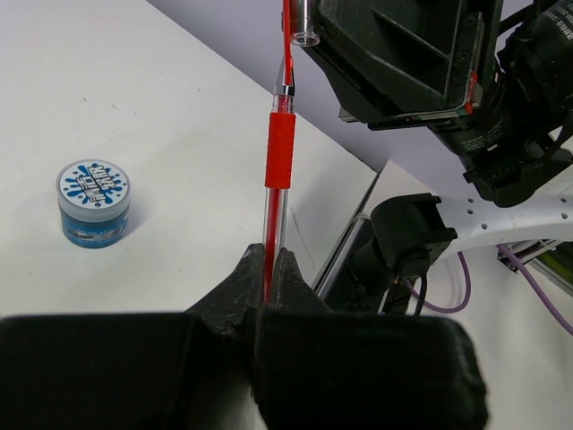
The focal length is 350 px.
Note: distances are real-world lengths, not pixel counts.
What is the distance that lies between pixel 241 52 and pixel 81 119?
363 millimetres

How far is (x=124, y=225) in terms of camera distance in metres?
0.376

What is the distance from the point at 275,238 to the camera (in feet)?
0.473

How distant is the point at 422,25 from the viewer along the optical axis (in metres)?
0.174

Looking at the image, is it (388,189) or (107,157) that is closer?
(107,157)

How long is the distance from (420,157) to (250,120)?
0.328m

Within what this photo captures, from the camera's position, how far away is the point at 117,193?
13.33 inches

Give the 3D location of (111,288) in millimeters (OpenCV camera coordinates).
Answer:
(-177, 71, 354)

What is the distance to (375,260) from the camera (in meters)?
0.442

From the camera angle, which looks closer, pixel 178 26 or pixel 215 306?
pixel 215 306

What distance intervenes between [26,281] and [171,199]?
0.575ft

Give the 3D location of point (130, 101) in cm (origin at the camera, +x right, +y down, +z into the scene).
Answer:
(-22.8, -17.0, 51.0)

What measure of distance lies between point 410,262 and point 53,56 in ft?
1.835

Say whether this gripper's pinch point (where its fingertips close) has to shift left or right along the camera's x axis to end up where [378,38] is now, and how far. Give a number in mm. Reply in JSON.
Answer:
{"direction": "right", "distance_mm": 45}

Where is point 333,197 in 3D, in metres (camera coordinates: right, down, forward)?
(0.077, -0.034, 0.577)

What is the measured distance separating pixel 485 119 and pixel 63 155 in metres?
0.440

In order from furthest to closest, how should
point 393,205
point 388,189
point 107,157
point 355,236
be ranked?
point 388,189 > point 355,236 > point 107,157 > point 393,205

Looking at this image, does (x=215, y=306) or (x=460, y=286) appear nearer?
(x=215, y=306)

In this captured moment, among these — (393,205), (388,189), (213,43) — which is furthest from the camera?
(213,43)

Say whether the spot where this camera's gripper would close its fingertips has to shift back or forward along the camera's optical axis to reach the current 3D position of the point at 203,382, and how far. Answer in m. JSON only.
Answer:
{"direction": "back", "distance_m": 0.100}

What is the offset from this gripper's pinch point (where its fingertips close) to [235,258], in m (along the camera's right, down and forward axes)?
(-0.056, 0.033, 0.285)

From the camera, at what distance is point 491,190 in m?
0.283

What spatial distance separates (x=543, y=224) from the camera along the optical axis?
0.394m

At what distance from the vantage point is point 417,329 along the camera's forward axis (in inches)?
1.32

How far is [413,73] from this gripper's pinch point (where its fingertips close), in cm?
10.9

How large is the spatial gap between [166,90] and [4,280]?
14.16 inches

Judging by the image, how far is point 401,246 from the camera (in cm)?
37.9
